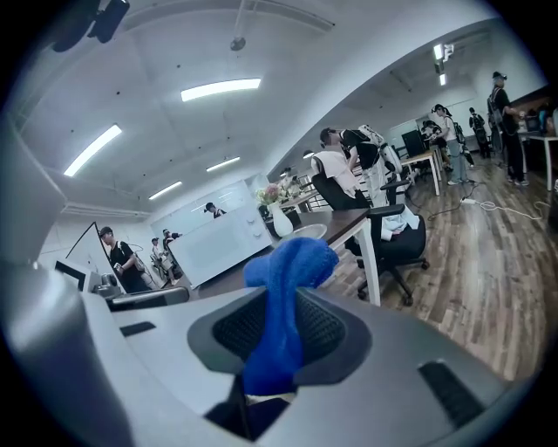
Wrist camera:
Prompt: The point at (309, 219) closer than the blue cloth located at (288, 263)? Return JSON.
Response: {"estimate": false}

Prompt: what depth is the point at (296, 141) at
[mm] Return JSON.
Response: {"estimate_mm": 3424}

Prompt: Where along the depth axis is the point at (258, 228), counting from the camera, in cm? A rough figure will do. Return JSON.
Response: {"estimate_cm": 67}

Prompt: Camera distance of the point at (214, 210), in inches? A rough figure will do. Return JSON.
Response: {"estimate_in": 114}

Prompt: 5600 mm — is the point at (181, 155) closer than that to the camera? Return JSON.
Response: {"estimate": true}

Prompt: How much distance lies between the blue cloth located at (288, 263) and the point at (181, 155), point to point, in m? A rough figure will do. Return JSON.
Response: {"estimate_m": 5.54}

